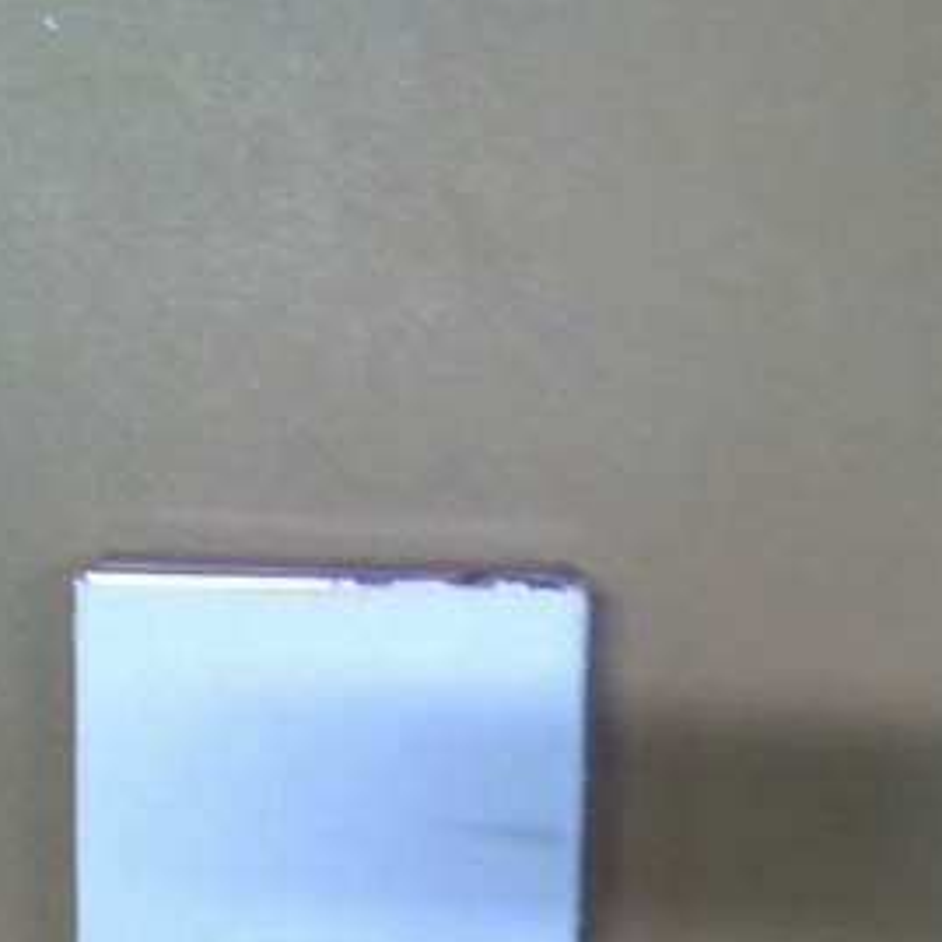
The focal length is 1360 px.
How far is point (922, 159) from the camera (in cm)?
20.1
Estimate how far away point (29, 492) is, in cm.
21.1
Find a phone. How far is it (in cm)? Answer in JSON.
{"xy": [330, 754], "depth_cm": 19.8}
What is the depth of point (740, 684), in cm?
20.9
